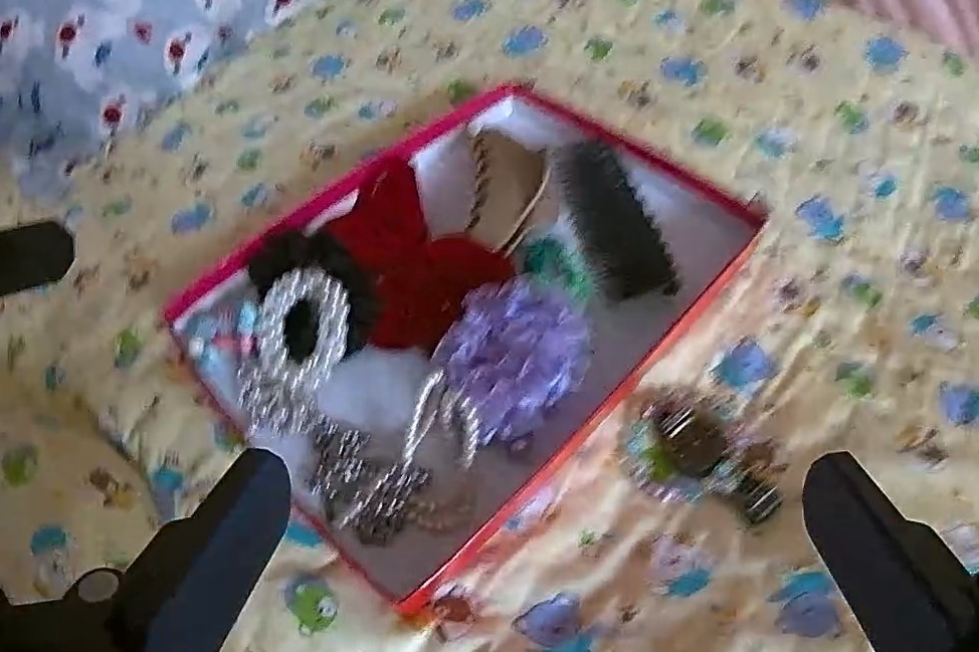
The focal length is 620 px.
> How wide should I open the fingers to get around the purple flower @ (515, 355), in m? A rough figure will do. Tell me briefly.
The real-world width of the purple flower @ (515, 355) is close to 0.06 m.
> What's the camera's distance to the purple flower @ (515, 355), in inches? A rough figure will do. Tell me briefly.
In camera coordinates, the purple flower @ (515, 355) has a depth of 11 in.
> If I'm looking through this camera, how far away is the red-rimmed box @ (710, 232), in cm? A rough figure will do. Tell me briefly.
The red-rimmed box @ (710, 232) has a depth from the camera of 36 cm.
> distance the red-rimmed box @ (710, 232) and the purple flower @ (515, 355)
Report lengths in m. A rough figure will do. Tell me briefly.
The 3D distance between the red-rimmed box @ (710, 232) and the purple flower @ (515, 355) comes to 0.15 m.
